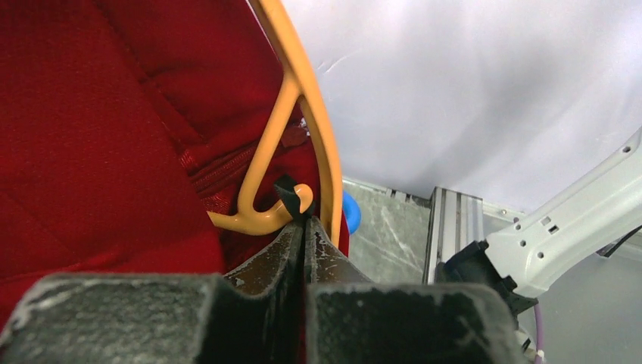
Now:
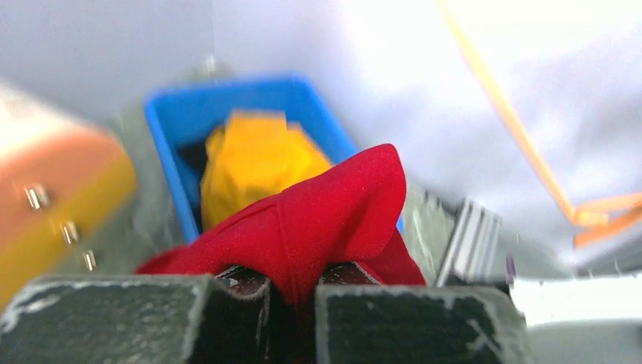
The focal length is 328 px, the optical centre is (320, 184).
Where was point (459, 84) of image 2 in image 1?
[387, 55]
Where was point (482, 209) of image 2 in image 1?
[457, 193]
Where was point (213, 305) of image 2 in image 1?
on the gripper
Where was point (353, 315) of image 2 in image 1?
on the gripper
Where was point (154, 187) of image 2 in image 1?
hidden
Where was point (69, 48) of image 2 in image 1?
out of view
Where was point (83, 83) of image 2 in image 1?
out of view
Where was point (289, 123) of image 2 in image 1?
hidden
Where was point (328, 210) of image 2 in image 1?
moved
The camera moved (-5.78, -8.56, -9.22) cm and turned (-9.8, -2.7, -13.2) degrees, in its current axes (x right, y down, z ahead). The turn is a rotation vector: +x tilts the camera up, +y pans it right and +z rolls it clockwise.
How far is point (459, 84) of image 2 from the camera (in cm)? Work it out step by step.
Same point in image 1: (387, 55)
Lens distortion: small
Without the rotation = (387, 55) rotated by (9.8, 2.7, 13.2) degrees = (447, 6)
Shift in y = 6 − 84 = -78 px
Pixels from centre = 6 − 184 = -178 px
Depth = (focal length × move down − pixels from centre × move ahead) ÷ shift = (328 × (-8.56) − (-178) × (-9.22)) ÷ (-78) = (-2807.68 − 1641.16) ÷ (-78) = -4448.84 ÷ (-78) = 57.0 cm
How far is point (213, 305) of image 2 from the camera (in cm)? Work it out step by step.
Same point in image 1: it moves with the camera, so can't triangulate
Depth ≈ 3.6 cm
